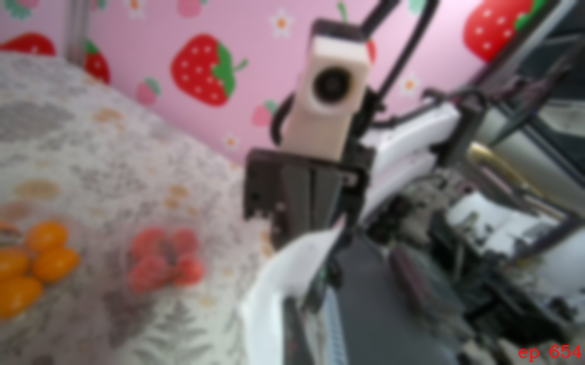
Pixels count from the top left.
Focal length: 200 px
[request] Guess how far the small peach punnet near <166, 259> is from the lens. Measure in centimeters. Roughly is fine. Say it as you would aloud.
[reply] Twenty-five centimetres.
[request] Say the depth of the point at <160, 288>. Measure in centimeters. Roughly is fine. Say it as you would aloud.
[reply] Twenty-three centimetres.
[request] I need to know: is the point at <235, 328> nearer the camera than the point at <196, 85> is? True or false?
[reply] True.
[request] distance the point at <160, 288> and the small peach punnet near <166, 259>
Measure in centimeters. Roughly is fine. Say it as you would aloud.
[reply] Three centimetres.
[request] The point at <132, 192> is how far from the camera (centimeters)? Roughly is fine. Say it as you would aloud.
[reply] Thirty-five centimetres.
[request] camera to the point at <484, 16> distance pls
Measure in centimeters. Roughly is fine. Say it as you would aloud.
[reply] Forty-seven centimetres.
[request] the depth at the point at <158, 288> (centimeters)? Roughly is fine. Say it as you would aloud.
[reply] Twenty-two centimetres.
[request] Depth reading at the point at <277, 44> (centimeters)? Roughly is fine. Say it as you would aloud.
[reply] Fifty-four centimetres.
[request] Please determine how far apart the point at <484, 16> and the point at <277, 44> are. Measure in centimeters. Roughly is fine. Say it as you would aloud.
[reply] Forty-eight centimetres.
